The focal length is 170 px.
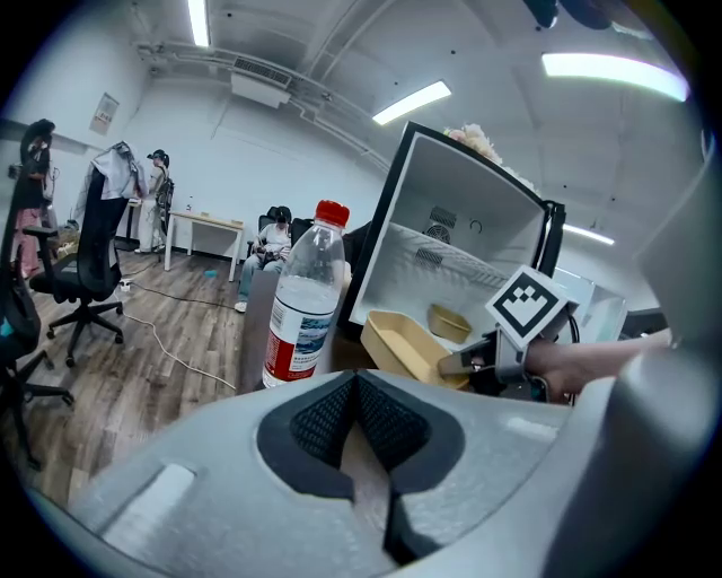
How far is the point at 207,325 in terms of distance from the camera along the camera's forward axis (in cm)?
115.2

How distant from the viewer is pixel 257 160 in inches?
86.12

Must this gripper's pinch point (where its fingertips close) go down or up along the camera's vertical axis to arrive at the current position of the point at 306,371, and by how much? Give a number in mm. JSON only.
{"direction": "down", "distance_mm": 44}

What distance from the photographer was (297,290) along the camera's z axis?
0.15 metres

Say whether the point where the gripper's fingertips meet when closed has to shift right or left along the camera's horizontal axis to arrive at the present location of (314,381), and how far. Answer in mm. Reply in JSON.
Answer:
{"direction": "left", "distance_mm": 33}

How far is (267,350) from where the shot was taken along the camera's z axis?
0.560ft

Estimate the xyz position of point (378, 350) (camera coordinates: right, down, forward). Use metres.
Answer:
(0.034, 0.099, 0.251)

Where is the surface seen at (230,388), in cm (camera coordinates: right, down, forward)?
(-74.3, 60.7, 78.2)

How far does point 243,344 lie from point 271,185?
3059 mm

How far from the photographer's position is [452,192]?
42.1 cm

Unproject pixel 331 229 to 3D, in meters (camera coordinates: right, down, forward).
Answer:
(-0.024, -0.054, 0.156)

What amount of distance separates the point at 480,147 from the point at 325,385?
505 mm

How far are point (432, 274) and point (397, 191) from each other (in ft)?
1.08

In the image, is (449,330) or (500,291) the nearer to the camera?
(500,291)

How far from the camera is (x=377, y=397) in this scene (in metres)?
0.08

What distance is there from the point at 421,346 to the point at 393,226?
24.9 centimetres

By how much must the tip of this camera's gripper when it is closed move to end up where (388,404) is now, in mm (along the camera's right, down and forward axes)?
(8, 5, -37)

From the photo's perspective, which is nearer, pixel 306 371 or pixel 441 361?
pixel 306 371

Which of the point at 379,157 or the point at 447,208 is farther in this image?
the point at 379,157

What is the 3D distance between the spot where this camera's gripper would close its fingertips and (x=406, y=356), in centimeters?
19.8

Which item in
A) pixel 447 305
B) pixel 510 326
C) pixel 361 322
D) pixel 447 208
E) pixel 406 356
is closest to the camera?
pixel 510 326

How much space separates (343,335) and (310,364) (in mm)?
205

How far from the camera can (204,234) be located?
2.26m

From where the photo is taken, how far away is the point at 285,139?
2253mm

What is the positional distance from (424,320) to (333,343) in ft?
1.03

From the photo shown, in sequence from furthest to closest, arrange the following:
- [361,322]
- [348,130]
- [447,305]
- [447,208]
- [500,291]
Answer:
[348,130], [447,305], [447,208], [361,322], [500,291]

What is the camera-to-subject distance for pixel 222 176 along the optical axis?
6.638ft
